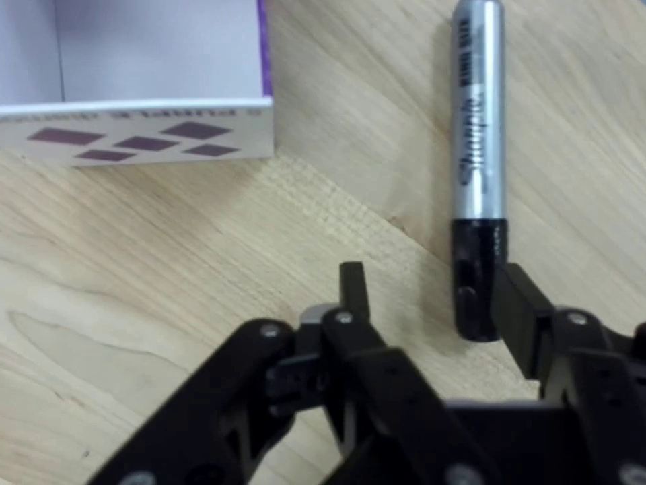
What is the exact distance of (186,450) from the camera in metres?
0.083

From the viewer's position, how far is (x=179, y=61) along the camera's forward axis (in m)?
0.196

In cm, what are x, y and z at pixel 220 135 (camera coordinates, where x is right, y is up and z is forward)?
(-3.1, 3.3, 15.3)

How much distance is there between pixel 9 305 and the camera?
0.194m

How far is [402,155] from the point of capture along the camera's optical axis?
0.680 feet

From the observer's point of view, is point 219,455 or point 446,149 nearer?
point 219,455

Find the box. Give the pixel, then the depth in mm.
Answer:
(144, 131), 142 mm

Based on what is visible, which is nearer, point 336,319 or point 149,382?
point 336,319

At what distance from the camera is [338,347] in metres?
0.112

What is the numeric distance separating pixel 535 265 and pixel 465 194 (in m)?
0.049

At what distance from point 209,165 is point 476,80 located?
11.2 cm

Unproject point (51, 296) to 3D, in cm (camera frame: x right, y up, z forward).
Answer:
(-10.5, -2.1, 19.5)

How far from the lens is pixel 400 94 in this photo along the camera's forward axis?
207 millimetres

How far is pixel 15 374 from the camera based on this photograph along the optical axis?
0.638 ft

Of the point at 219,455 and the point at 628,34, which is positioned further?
the point at 628,34

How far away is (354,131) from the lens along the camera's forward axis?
20.5 centimetres

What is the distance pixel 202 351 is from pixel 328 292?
5.6 centimetres

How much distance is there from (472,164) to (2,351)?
0.196m
